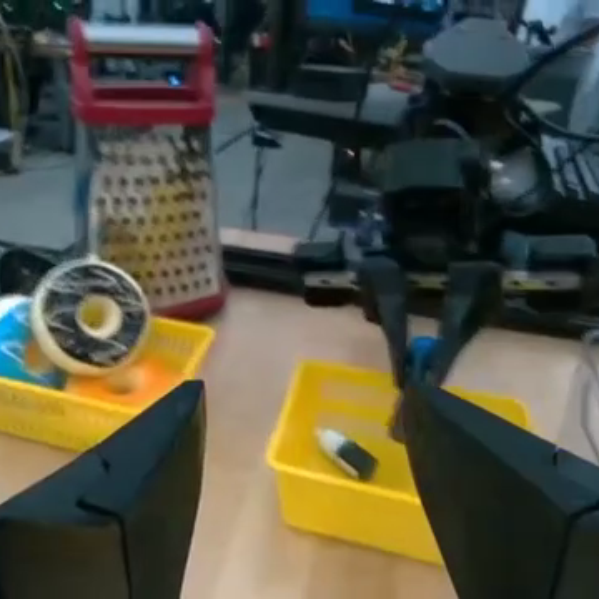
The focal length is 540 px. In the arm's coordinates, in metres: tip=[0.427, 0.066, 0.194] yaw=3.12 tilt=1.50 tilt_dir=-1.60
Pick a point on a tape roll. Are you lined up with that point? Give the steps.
Tape roll: at (90, 316)
Where the gripper would land if it went straight down: below the picture
Offset right in the picture ≈ -0.117 m
Offset up in the picture ≈ 0.249 m
Picture right, in the arm's axes = (cos(yaw), sin(yaw)) = (cos(3.12), sin(3.12)) = (-1.000, 0.022)
Picture up, in the arm's axes = (-sin(yaw), cos(yaw)) = (-0.022, -1.000)
Move = offset right × picture right + offset up × picture up = -0.117 × (-1.000, 0.022) + 0.249 × (-0.022, -1.000) = (0.112, -0.252) m
Goal = tip + move = (0.427, 0.066) + (0.112, -0.252) = (0.539, -0.186) m
Length of the move = √(0.112² + (-0.252)²) = 0.276 m
Lined up (within 0.02 m)? 0.276 ≥ 0.02, so no
